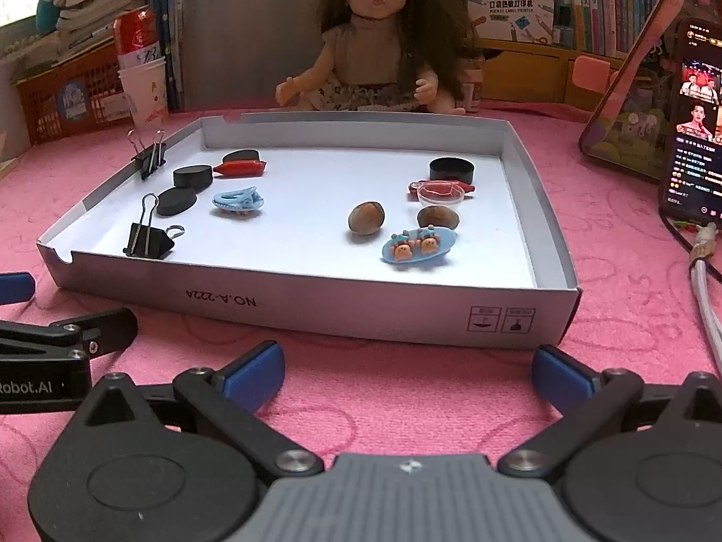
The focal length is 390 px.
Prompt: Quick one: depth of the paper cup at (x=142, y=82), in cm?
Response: roughly 41.3 centimetres

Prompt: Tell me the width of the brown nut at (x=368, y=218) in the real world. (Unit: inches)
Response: roughly 0.8 inches

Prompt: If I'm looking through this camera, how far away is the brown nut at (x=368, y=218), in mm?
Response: roughly 226 millimetres

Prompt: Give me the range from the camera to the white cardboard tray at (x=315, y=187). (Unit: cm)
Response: roughly 28.0 centimetres

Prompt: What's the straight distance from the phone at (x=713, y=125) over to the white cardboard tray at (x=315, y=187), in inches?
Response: roughly 12.5 inches

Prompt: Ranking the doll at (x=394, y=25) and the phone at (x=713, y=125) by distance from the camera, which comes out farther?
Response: the doll

